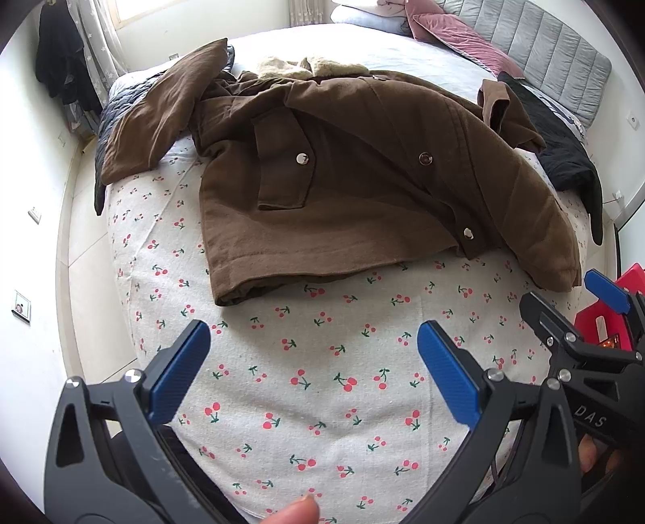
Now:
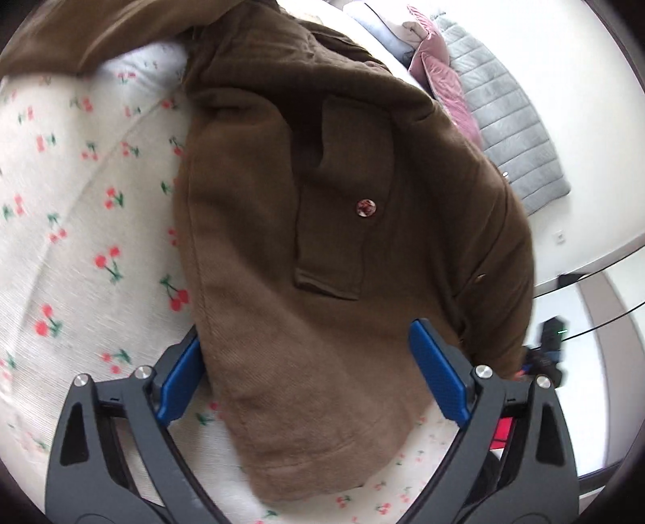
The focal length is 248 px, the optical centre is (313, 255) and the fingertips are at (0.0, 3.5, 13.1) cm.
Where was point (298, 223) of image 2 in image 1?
[260, 182]
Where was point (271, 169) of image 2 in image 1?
[231, 168]
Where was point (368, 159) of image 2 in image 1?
[283, 134]
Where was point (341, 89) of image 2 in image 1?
[252, 114]
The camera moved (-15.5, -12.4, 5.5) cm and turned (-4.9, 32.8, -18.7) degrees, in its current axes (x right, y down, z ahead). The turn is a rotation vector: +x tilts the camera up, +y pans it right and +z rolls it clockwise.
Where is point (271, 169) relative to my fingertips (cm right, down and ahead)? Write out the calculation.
Same point in image 1: (231, 168)
Lens distortion: small
With the camera's turn undone = (231, 168) rotated by (4.9, -32.8, 18.7) degrees = (64, 33)
Parallax in x = 64 − 271 = -207 px
Pixels from centre = 64 − 313 = -249 px
Depth = (focal length × move right − pixels from centre × move ahead) ÷ parallax = (248 × (-15.5) − (-249) × 5.5) ÷ (-207) = (-3844 − (-1369.5)) ÷ (-207) = -2474.5 ÷ (-207) = 12.0 cm
Right of the camera ≈ -2.1 cm
Down from the camera ≈ -4.4 cm
Offset = (right, down, depth) − fingertips = (-2.1, -4.4, 12.0) − (0.0, 3.5, 13.1) = (-2.1, -7.9, -1.1) cm
Between the fingers? no
